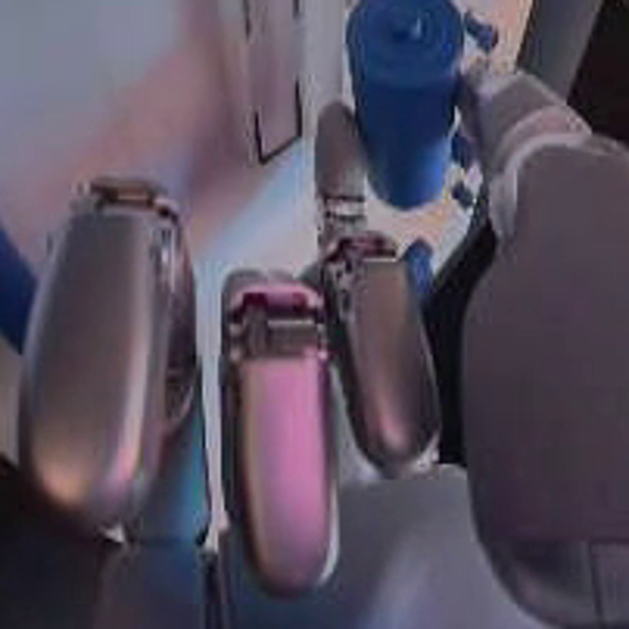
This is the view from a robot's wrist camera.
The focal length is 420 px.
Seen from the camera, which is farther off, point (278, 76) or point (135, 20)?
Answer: point (278, 76)
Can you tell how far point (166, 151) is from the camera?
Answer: 12 centimeters
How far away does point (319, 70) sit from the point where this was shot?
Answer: 13 centimeters
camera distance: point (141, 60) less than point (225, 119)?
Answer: yep
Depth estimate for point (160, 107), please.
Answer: 11 centimeters
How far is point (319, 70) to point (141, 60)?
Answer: 6 centimeters
